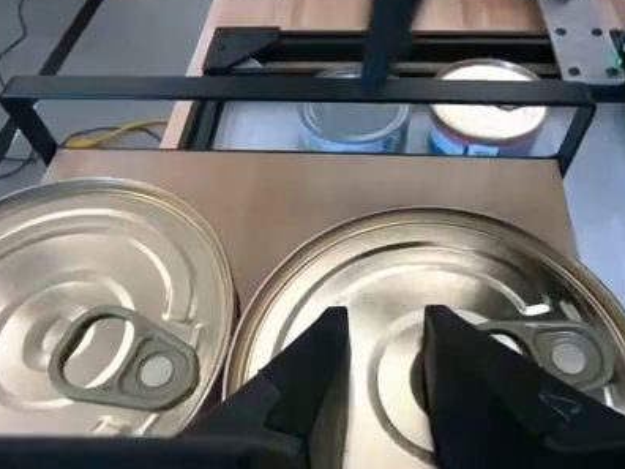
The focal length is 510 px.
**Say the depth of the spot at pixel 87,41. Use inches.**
69.3 inches

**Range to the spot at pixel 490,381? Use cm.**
7.0 centimetres

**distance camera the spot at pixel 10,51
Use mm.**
1776 millimetres

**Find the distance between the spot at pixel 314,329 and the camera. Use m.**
0.093 metres

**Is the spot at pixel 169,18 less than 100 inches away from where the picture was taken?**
Yes

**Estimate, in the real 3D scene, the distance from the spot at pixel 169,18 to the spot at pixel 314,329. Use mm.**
1921 millimetres

